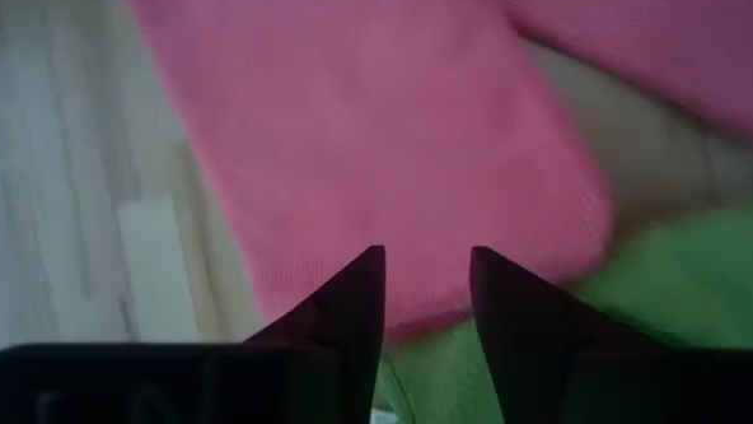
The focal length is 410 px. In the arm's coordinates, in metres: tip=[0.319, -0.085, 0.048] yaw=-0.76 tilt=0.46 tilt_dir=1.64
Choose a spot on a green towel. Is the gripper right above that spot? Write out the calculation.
Green towel: at (698, 282)
Going straight down, the gripper lands at: (471, 242)
Offset right in the image ≈ 0.066 m
Offset up in the image ≈ -0.003 m
Image right, in the arm's axes = (cos(yaw), sin(yaw)) = (cos(-0.76), sin(-0.76)) = (0.725, -0.689)
Image up, in the arm's axes = (-sin(yaw), cos(yaw)) = (0.689, 0.725)
Move = offset right × image right + offset up × image up = 0.066 × (0.725, -0.689) + (-0.003) × (0.689, 0.725) = (0.046, -0.048) m
Goal = tip + move = (0.319, -0.085) + (0.046, -0.048) = (0.365, -0.133) m
Length of the move = √(0.046² + (-0.048)²) = 0.066 m
Lined up (within 0.02 m)? 0.066 ≥ 0.02, so no
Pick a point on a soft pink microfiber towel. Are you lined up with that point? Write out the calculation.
Soft pink microfiber towel: at (379, 131)
Going straight down, the gripper lands at: (471, 242)
Offset right in the image ≈ -0.038 m
Offset up in the image ≈ 0.044 m
Image right, in the arm's axes = (cos(yaw), sin(yaw)) = (cos(-0.76), sin(-0.76)) = (0.725, -0.689)
Image up, in the arm's axes = (-sin(yaw), cos(yaw)) = (0.689, 0.725)
Move = offset right × image right + offset up × image up = -0.038 × (0.725, -0.689) + 0.044 × (0.689, 0.725) = (0.003, 0.058) m
Goal = tip + move = (0.319, -0.085) + (0.003, 0.058) = (0.322, -0.027) m
Length of the move = √(0.003² + 0.058²) = 0.058 m
Lined up (within 0.02 m)? 0.058 ≥ 0.02, so no
